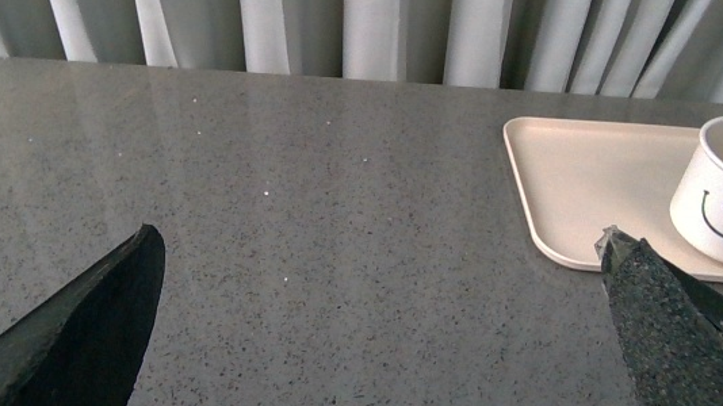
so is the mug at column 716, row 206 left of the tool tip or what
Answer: No.
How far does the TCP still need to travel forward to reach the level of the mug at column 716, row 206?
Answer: 0.242 m.
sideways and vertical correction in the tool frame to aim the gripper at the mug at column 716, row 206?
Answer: Right by 0.282 m, down by 0.179 m.
